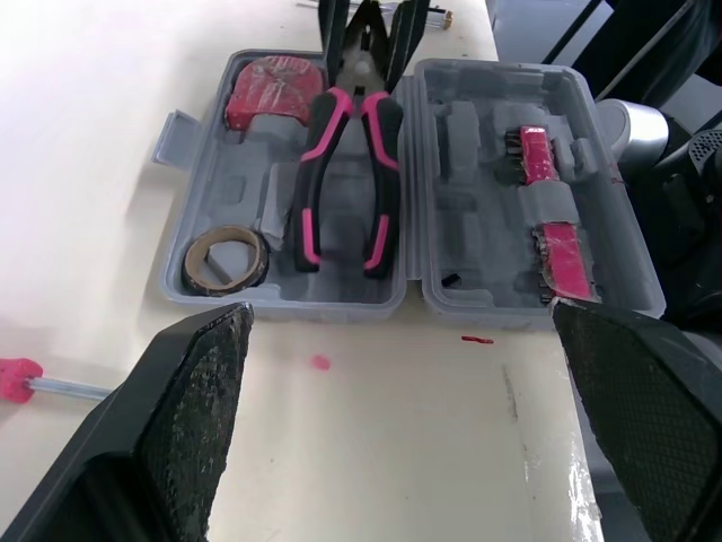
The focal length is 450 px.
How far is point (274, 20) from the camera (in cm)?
36.8
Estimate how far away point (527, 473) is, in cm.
19.3
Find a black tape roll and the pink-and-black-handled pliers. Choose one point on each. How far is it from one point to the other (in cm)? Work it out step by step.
Black tape roll: pixel (196, 262), depth ≈ 22.7 cm
Pink-and-black-handled pliers: pixel (318, 171), depth ≈ 22.5 cm
Difference across the image ≈ 7.7 cm
Depth difference = 22.7 - 22.5 = 0.2 cm
Distance = √(difference across the image² + depth difference²) = √(7.7² + 0.2²) = 7.7 cm
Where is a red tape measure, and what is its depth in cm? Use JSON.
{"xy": [271, 93], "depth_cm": 28.3}
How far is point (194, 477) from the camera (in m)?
0.068
